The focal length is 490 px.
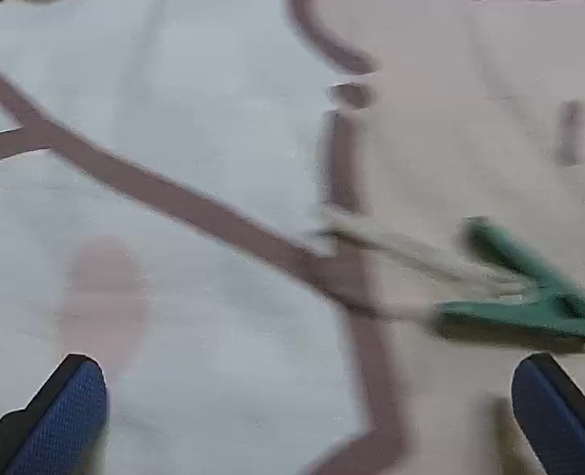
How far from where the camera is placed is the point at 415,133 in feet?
0.540

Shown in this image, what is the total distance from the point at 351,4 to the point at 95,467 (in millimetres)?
200

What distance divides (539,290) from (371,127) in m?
0.079

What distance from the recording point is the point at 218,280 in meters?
0.140

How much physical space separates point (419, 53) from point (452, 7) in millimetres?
41

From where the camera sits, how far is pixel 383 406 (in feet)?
0.408

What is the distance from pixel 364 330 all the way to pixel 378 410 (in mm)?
23

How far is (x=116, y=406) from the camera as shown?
0.121 meters

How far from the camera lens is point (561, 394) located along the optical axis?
0.087 metres

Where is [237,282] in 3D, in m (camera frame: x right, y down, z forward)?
(-0.016, 0.013, 0.140)

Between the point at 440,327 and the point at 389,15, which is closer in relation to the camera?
the point at 440,327

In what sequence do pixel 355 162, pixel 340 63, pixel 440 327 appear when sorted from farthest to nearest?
1. pixel 340 63
2. pixel 355 162
3. pixel 440 327

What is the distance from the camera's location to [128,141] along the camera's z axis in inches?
6.28

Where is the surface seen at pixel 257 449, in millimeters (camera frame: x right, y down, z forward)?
(-9, 55, 118)

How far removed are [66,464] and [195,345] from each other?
0.167 feet

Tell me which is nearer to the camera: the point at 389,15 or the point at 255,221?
the point at 255,221

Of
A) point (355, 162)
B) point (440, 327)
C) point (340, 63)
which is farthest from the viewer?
point (340, 63)

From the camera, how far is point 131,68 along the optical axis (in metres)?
0.175

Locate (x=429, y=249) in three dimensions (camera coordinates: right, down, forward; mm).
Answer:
(42, 4, 145)

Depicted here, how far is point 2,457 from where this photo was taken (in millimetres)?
69

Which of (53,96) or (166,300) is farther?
(53,96)

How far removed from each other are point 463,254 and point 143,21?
0.158 meters

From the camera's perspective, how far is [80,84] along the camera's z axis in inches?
6.71
